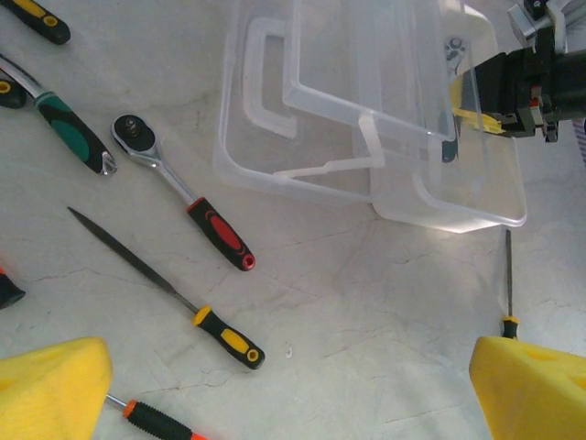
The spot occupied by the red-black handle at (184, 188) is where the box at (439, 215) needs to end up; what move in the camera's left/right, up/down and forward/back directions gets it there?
left by 22.4 cm; up by 2.1 cm; back by 5.7 cm
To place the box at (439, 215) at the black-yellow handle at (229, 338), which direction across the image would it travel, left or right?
left
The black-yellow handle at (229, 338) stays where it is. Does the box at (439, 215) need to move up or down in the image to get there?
down
